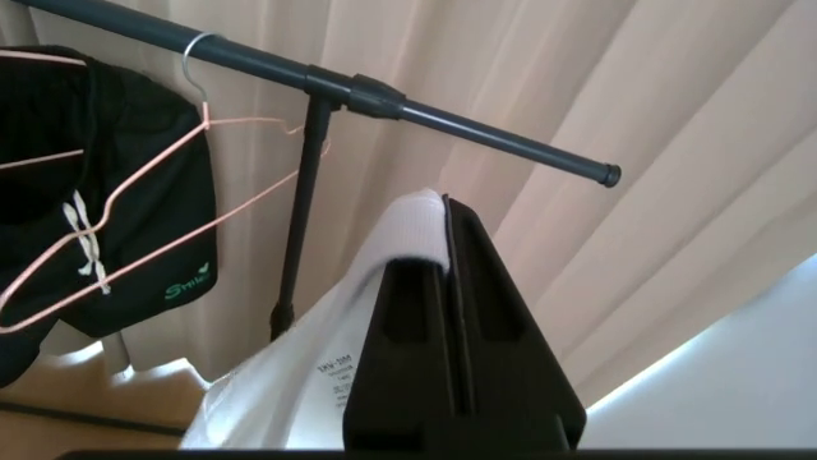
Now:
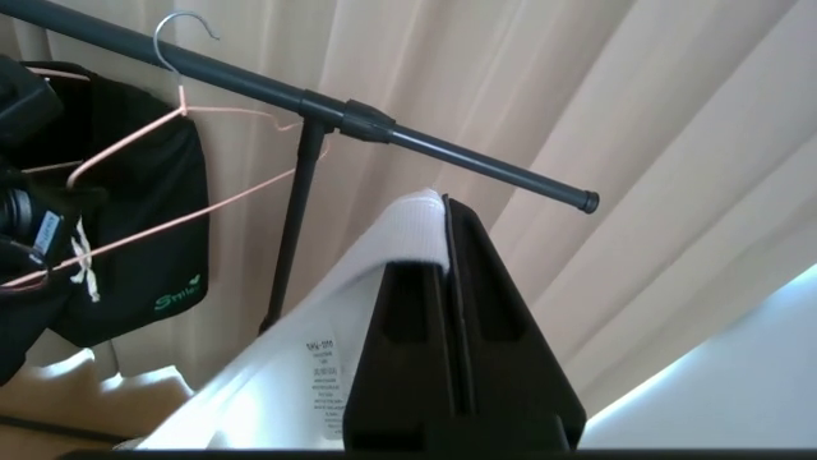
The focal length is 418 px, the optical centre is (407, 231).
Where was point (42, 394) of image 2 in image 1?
[60, 384]
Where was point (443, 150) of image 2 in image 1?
[457, 125]
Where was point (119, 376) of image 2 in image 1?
[131, 369]
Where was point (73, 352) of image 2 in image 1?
[86, 341]
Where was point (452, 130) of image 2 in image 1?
[462, 108]
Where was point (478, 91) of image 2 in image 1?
[489, 65]
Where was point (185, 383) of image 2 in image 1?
[198, 375]
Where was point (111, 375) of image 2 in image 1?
[123, 368]
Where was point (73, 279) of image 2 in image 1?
[81, 271]
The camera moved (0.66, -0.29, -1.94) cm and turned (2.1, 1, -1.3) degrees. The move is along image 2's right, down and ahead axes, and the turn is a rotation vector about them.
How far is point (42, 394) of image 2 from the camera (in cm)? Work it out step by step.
In image 1: (60, 384)
Lens distortion: small
With the camera's turn undone = (60, 384) rotated by (-2.1, -1, 1.3) degrees = (39, 396)
Shift in x = 39 - 42 = -3 px, too small to triangulate
Depth ≈ 117.6 cm
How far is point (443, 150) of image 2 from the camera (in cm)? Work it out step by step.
In image 1: (457, 125)
Lens distortion: small
With the camera's turn undone = (457, 125) rotated by (-2.1, -1, 1.3) degrees = (451, 142)
Shift in x = 451 - 443 = 8 px, too small to triangulate
Depth ≈ 41.6 cm
